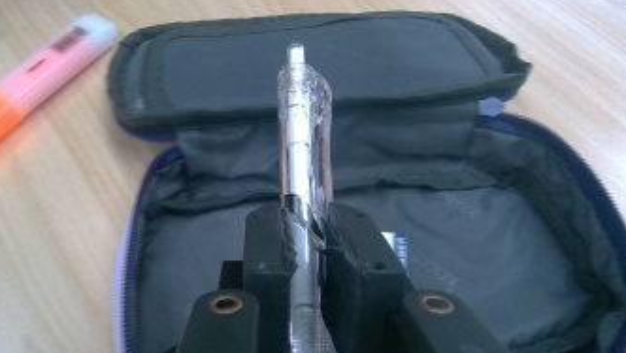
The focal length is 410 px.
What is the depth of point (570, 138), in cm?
24.5
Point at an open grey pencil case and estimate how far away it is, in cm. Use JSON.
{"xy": [398, 223], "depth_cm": 20.4}
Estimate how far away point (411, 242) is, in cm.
19.9
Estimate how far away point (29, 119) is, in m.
0.230
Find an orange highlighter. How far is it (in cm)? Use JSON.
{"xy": [21, 87], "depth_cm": 22.1}
